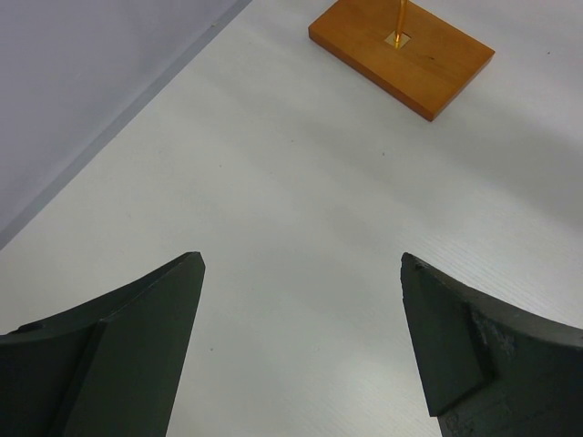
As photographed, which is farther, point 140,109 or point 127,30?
point 140,109

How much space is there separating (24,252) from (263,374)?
1.128ft

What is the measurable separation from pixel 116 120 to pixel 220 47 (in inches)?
7.19

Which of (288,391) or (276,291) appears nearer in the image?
(288,391)

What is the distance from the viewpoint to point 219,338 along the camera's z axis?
389 mm

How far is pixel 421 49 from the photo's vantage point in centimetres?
44.9

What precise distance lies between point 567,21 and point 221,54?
0.463m

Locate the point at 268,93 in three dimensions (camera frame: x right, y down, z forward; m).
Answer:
(-0.038, -0.170, 0.479)

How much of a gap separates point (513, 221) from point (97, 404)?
0.425 meters

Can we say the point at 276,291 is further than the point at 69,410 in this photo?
Yes

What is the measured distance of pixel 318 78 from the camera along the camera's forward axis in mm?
477

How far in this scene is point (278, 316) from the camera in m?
0.389

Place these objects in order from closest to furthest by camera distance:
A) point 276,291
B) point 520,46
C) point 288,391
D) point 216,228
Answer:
point 288,391 → point 276,291 → point 216,228 → point 520,46

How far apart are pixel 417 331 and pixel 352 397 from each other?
0.271 meters

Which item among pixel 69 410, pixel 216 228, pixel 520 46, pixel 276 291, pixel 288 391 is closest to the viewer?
pixel 69 410

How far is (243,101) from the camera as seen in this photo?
1.574ft

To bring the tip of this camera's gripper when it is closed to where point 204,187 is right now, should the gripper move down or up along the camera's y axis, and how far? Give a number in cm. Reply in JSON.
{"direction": "up", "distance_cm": 5.9}

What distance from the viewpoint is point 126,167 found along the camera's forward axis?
469 millimetres

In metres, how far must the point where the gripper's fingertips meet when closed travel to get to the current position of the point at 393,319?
0.262

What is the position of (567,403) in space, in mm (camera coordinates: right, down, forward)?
(44, 30, 57)

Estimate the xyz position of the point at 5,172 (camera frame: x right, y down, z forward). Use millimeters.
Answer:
(-361, -58, 436)

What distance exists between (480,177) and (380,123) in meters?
0.135

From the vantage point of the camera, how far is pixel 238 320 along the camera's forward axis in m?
0.392

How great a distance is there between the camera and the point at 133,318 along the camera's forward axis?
9.1cm

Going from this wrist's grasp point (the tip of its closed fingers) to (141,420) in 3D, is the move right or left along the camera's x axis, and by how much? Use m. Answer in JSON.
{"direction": "left", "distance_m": 0.043}

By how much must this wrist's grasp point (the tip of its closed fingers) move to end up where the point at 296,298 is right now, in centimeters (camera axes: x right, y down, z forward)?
(-0.1, 6.8, 24.3)

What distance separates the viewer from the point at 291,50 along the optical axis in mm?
496
